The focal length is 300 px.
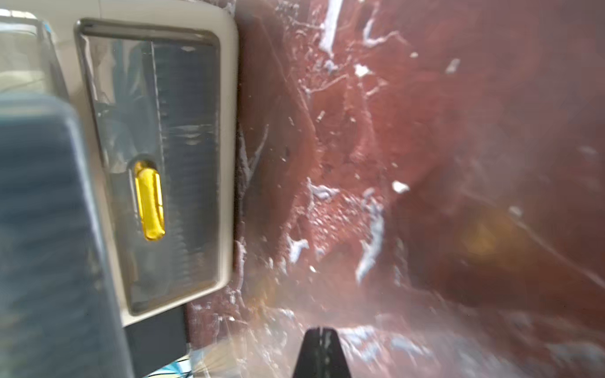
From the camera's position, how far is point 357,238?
0.121m

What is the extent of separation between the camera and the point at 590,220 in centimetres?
5.8

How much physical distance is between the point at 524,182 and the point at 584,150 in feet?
0.042

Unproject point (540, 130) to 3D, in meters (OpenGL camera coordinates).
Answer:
(0.052, 0.012, -0.062)

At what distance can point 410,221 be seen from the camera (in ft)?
0.318

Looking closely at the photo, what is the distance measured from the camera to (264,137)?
0.178 m

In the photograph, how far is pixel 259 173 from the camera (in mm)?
194

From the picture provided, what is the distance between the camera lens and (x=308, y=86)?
0.132 m

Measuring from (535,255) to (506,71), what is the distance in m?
0.040

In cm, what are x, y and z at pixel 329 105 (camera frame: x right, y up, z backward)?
(1.1, 3.2, -12.1)

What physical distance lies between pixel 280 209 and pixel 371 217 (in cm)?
7.6

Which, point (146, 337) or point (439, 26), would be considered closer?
point (439, 26)

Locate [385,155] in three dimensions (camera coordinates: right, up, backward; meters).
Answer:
(0.029, 0.011, -0.101)

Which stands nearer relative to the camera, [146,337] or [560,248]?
[560,248]

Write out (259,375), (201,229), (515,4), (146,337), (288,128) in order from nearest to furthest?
(515,4)
(288,128)
(201,229)
(259,375)
(146,337)

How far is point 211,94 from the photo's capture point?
0.598ft

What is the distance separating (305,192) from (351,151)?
0.135 feet

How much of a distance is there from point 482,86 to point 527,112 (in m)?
0.012

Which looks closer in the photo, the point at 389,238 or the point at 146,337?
the point at 389,238

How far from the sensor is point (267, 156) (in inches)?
7.07

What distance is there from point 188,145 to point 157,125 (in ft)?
0.069

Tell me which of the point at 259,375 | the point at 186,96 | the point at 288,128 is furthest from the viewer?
the point at 259,375

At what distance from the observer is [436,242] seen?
90mm
